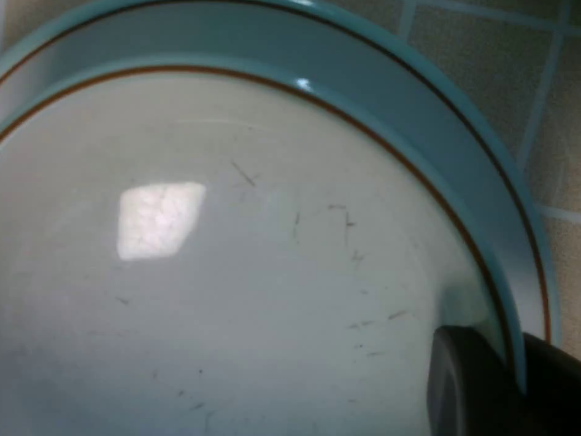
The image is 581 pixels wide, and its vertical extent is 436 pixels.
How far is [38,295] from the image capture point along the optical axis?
0.15 m

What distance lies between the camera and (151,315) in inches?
6.13

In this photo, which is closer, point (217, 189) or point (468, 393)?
point (468, 393)

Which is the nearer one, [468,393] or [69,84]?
[468,393]

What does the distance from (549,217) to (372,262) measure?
1.94 inches

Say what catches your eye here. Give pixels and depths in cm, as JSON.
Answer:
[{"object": "plate", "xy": [437, 107], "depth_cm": 14.8}, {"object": "bowl", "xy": [191, 272], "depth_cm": 15.4}]

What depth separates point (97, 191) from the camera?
0.15 m

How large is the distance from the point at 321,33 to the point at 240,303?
7.6 cm

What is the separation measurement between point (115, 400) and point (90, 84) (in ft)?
0.29

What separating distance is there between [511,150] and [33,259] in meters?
0.13

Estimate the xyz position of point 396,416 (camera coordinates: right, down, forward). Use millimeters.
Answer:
(29, 54, 152)

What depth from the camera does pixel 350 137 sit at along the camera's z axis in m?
0.14

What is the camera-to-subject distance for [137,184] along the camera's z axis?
0.487 ft

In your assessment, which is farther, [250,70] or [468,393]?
[250,70]

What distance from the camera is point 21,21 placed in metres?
0.16

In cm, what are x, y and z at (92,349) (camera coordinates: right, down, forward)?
(-5.6, 3.7, 15.6)

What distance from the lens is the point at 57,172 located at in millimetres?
145

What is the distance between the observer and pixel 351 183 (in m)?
0.14
